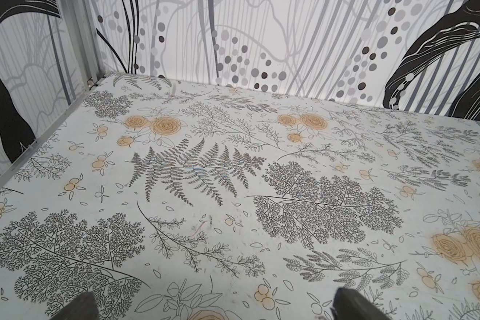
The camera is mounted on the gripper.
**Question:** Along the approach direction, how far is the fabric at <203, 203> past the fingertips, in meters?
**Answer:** 0.146 meters ahead.

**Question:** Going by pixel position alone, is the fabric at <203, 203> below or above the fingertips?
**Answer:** The fabric at <203, 203> appears above the fingertips in the shot.

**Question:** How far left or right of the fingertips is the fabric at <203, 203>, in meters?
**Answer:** About 0.011 meters to the left.

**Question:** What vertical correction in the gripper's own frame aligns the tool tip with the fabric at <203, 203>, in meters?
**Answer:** Move 0.063 meters down.

